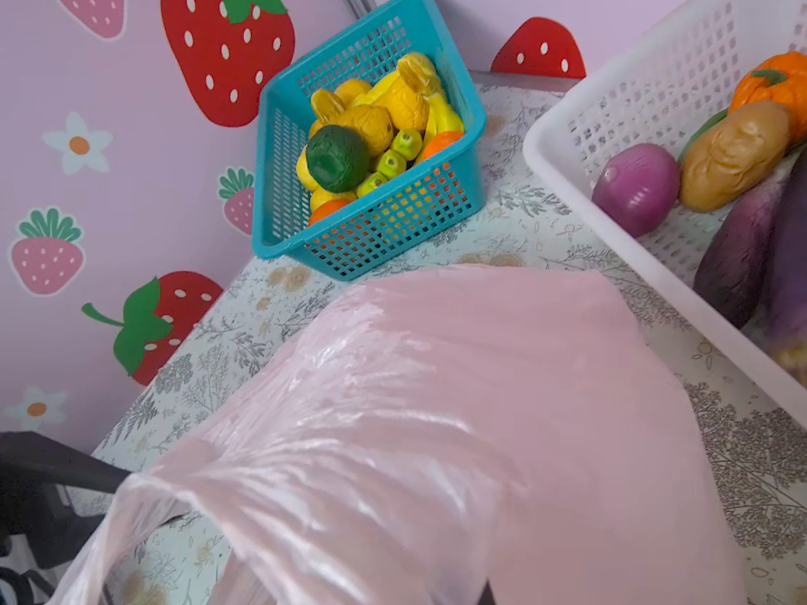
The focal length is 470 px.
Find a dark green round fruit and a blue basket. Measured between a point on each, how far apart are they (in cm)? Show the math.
Dark green round fruit: pixel (336, 151), depth ≈ 51.7 cm
Blue basket: pixel (424, 201), depth ≈ 47.5 cm
Offset in the image plane ≈ 11.7 cm
Depth offset = 51.7 − 47.5 = 4.2 cm
Straight-line distance = √(offset in the image plane² + depth offset²) = √(11.7² + 4.2²) = 12.4 cm
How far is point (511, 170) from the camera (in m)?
0.537
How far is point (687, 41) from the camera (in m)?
0.394
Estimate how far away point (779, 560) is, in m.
0.280
